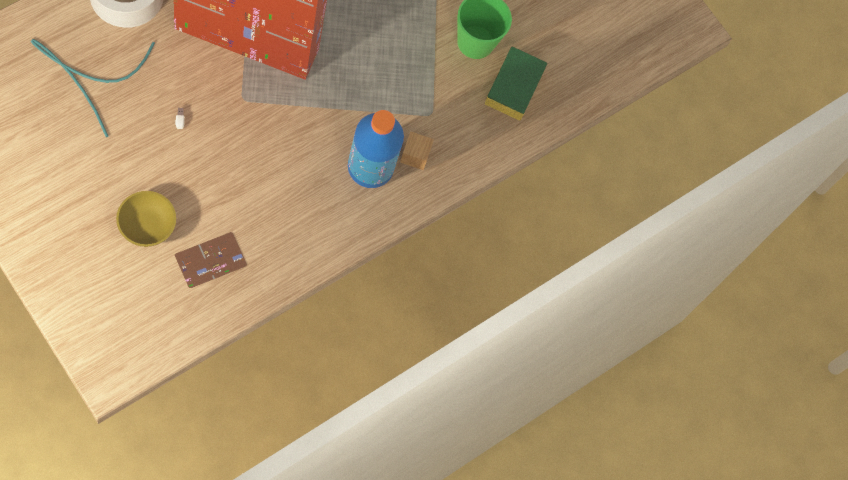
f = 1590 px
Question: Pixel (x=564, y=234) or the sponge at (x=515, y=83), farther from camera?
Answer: pixel (x=564, y=234)

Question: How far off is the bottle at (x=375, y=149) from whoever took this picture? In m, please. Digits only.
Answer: 2.13

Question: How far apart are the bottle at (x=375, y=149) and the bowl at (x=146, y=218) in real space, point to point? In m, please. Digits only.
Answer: 0.33

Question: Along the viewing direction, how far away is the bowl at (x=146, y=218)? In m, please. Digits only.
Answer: 2.18

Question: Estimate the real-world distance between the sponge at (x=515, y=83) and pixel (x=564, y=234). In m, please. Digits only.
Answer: 0.89

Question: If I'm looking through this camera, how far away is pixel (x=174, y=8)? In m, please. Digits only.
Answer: 2.23

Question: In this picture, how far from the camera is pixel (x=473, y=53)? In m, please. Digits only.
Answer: 2.31

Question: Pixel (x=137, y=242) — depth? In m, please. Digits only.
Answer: 2.16

